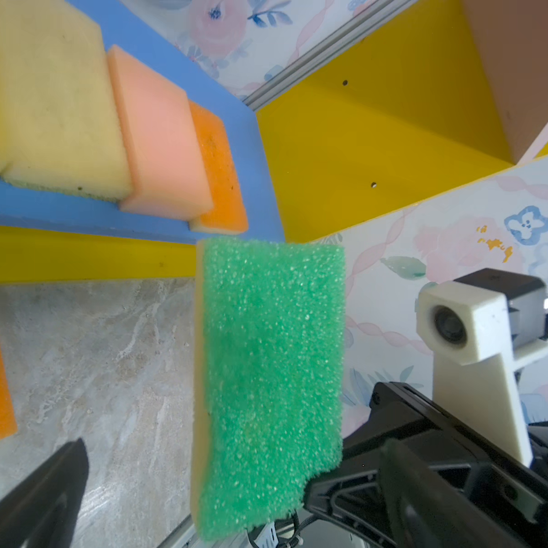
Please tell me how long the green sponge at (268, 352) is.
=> Roughly 11.4 centimetres.
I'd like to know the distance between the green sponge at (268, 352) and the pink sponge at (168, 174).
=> Around 14.7 centimetres.
